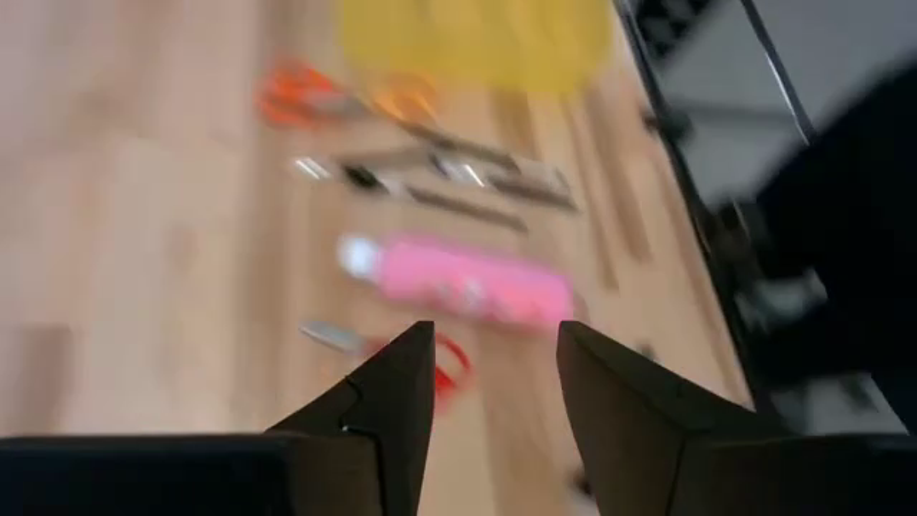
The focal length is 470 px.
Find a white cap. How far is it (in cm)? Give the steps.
Location: (358, 250)
Opposite edges: (353, 275), (362, 236)
Size in pixels = sqrt((362 - 353)**2 + (275 - 236)**2) = 40 px
Actual size ~ 2.9 cm
Depth = focal length * actual size / size in pixels = 470 * 2.9 / 40 = 34.1 cm
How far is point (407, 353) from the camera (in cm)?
8.5
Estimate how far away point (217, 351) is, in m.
0.311
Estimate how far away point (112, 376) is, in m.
0.291
